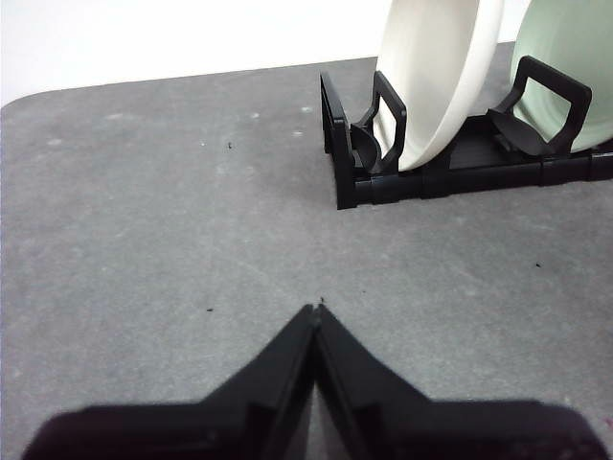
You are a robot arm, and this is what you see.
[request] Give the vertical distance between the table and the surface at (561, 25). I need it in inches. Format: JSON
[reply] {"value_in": 3.8}
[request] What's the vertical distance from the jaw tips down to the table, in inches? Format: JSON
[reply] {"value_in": 4.2}
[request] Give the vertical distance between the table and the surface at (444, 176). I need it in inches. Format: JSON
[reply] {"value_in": 0.7}
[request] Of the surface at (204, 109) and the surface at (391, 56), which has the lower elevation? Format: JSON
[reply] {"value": "surface at (204, 109)"}
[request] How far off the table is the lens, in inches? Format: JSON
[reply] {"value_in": 8.1}
